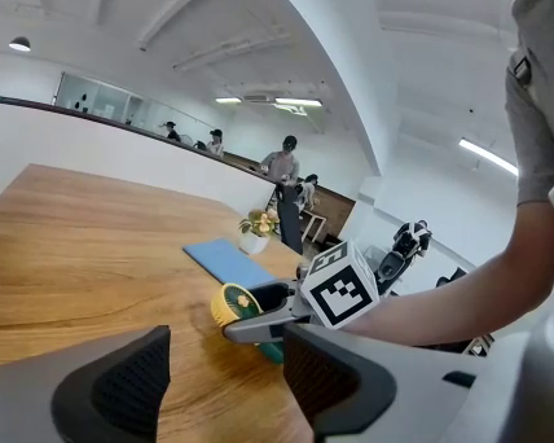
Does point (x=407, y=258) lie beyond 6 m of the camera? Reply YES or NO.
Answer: NO
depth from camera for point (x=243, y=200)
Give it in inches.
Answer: Approx. 53.4 in
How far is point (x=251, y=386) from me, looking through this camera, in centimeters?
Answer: Approx. 20.0 cm
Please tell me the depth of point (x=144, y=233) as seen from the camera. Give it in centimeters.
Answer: Approx. 39.3 cm
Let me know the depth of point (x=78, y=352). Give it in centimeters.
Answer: Approx. 4.5 cm
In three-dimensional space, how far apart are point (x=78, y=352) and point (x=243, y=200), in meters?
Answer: Approx. 1.336 m
